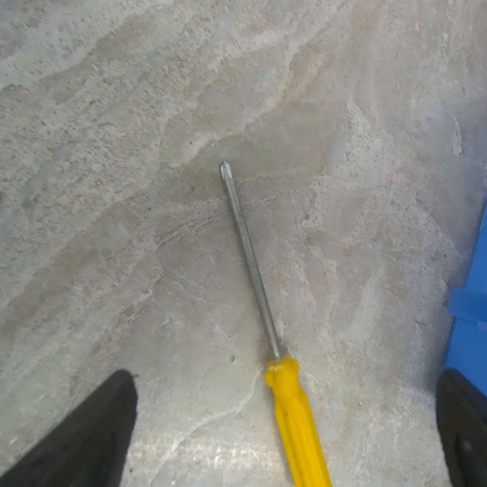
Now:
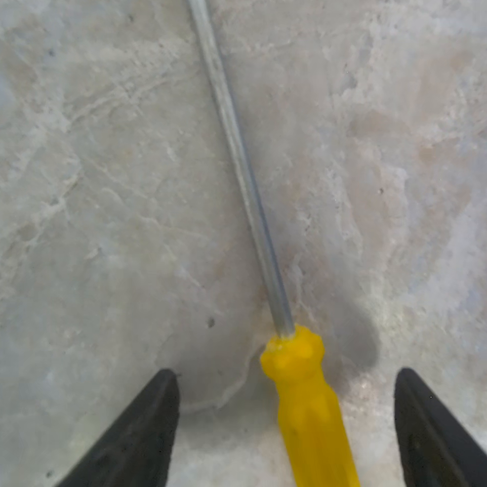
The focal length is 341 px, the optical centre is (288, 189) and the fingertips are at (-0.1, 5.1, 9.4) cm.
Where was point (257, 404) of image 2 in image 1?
[260, 409]
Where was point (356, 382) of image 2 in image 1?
[315, 388]
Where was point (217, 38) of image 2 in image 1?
[238, 197]
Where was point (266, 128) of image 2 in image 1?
[263, 243]
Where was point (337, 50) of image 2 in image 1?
[299, 200]
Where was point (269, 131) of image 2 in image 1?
[265, 244]
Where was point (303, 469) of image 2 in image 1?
[291, 441]
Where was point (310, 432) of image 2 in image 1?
[295, 416]
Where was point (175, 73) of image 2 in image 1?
[215, 216]
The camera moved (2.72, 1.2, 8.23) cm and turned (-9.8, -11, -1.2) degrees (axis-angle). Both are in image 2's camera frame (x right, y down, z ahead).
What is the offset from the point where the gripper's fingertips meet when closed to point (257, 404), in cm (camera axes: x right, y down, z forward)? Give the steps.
Match in image 1: (260, 409)
Lens distortion: small, but non-square pixels can throw off triangulation
Estimated depth ≈ 10.2 cm
Right of the camera ≈ -0.9 cm
Down from the camera ≈ 6.0 cm
From the fingertips = (right, down, depth) - fingertips = (-0.9, 6.0, 10.2) - (-0.1, 5.1, 9.4) = (-0.8, 0.9, 0.8) cm
Would closing now pinch that exact spot? maybe
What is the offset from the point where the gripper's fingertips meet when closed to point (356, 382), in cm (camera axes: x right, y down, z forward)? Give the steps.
Match in image 1: (315, 388)
Lens distortion: small, but non-square pixels can throw off triangulation
Estimated depth ≈ 10.6 cm
Right of the camera ≈ 2.1 cm
Down from the camera ≈ 5.6 cm
From the fingertips = (right, down, depth) - fingertips = (2.1, 5.6, 10.6) - (-0.1, 5.1, 9.4) = (2.2, 0.5, 1.2) cm
Would closing now pinch that exact spot? maybe
